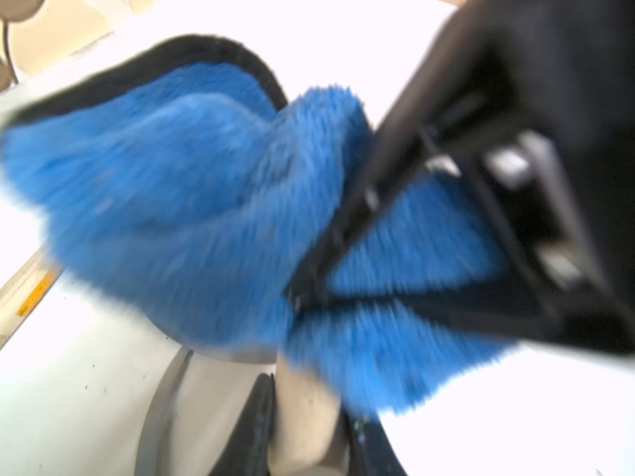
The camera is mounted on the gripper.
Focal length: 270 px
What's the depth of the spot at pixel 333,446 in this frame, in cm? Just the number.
6.5
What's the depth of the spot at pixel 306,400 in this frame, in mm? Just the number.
70
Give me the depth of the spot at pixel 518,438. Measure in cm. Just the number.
16.6
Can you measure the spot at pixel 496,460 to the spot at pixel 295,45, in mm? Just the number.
433
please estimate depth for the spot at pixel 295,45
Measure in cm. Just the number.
35.3
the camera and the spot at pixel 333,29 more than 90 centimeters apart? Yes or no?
no
